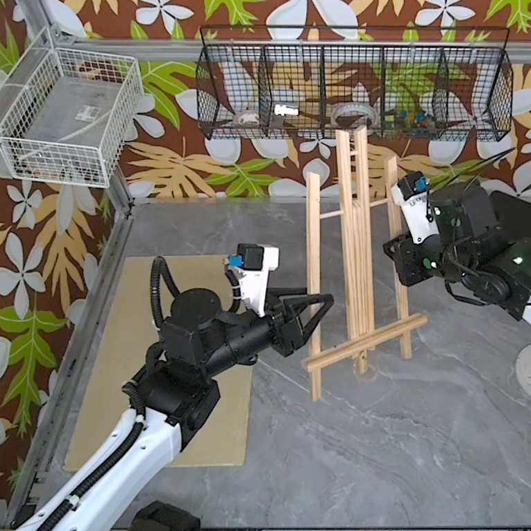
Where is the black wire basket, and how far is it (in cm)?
(265, 82), 98.3 cm
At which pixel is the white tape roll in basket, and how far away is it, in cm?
(354, 113), 100.0 cm
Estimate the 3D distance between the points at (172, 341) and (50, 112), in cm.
55.7
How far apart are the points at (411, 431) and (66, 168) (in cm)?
71.7
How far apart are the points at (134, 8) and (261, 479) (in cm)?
84.2
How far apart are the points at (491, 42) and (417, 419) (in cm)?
70.2
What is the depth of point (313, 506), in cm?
81.0
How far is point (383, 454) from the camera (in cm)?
85.8
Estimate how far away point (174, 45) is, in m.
0.95
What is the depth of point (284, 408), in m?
0.91
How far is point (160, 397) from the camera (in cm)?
57.3
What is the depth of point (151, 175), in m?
1.22
